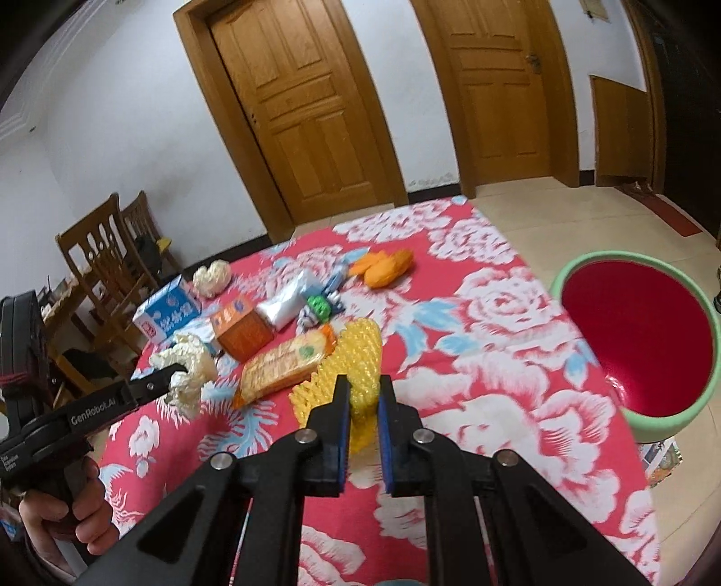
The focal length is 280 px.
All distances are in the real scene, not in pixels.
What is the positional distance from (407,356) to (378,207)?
1816 millimetres

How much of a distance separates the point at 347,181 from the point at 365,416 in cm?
193.7

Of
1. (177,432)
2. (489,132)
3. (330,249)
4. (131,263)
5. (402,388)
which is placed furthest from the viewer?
(489,132)

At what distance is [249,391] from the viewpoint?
8.52 inches

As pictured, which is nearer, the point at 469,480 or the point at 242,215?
the point at 469,480

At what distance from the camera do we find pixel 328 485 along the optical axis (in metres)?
0.063

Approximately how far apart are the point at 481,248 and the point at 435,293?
92mm

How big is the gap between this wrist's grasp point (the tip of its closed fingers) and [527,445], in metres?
0.109

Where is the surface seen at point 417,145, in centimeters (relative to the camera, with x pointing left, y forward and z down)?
(-32.8, 140.0, -99.2)

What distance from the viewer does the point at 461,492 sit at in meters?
0.052

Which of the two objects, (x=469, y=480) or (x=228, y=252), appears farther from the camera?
(x=228, y=252)

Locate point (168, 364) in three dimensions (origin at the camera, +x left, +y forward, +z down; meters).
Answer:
(0.150, 0.175, 0.040)

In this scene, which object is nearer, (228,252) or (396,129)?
(396,129)

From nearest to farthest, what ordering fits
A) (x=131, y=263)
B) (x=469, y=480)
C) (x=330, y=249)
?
(x=469, y=480), (x=330, y=249), (x=131, y=263)

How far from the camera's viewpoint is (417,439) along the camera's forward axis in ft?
0.237

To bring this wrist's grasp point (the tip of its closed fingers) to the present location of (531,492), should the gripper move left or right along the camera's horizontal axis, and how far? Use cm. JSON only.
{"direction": "right", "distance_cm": 4.2}

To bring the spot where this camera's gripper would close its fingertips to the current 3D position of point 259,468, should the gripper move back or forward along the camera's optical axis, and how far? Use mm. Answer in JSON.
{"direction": "back", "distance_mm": 64}

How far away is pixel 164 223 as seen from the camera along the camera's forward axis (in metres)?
1.711

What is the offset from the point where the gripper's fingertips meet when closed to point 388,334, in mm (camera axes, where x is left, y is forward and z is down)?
(-22, 108, -18)

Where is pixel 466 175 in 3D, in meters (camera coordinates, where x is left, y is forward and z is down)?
(-0.663, 1.510, -0.878)

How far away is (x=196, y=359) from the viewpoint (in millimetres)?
174

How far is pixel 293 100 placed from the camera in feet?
4.545

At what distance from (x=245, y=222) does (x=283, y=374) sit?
1.877 meters

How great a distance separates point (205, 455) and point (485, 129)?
2.103 m

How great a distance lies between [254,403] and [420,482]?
0.652 feet

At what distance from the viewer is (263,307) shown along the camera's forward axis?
0.282 m

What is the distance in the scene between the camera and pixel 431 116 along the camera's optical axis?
126.1 cm
